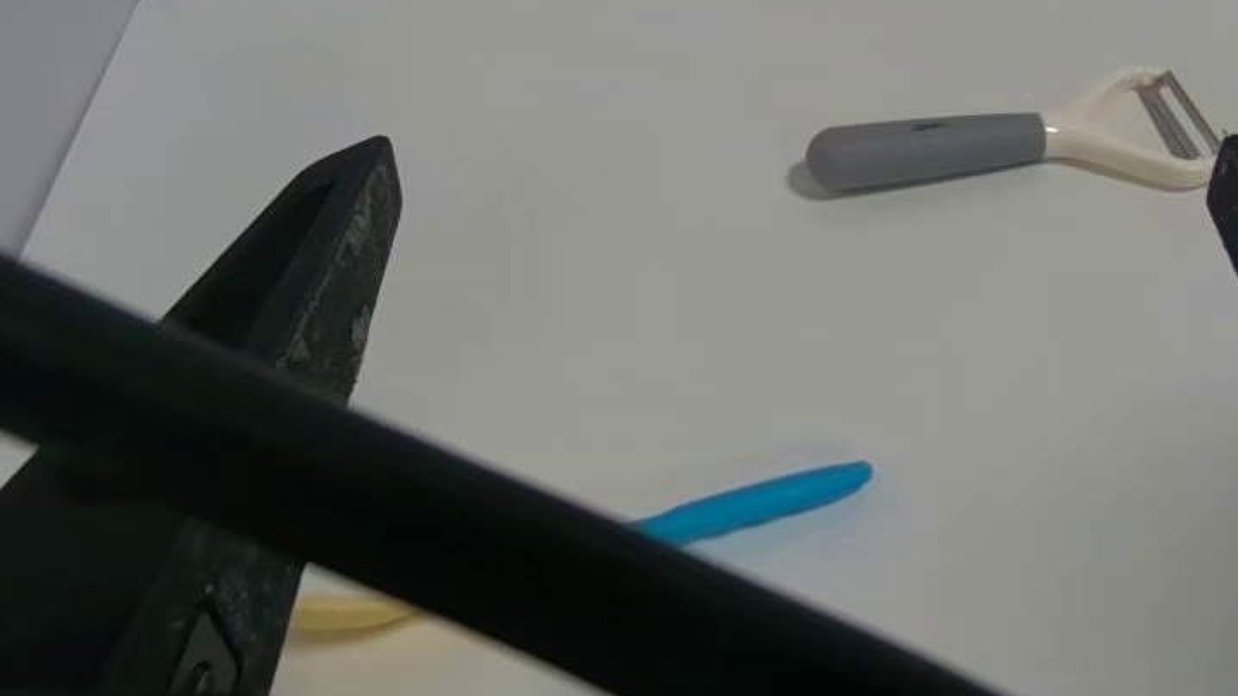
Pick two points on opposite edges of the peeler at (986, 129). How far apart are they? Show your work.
Actual span ≈ 14.0 cm
Endpoints: (819, 131), (1212, 127)
Span in the image = √((1212 - 819)² + (131 - 127)²) = 393 px
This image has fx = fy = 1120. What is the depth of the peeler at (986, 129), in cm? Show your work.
Depth = focal length · actual span / span in the image = 1120 · 14.0 / 393 = 39.9 cm
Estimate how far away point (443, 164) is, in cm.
45.8
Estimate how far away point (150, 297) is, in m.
0.424
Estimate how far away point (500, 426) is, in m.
0.353
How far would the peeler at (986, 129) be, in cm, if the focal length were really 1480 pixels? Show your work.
Depth = focal length · actual span / span in the image = 1480 · 14.0 / 393 = 52.7 cm
